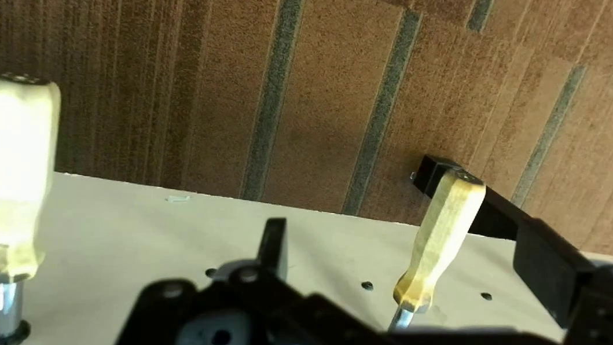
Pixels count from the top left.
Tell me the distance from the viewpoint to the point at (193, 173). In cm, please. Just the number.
113.5

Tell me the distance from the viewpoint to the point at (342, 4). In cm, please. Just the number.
107.2

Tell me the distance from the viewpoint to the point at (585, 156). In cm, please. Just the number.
148.0

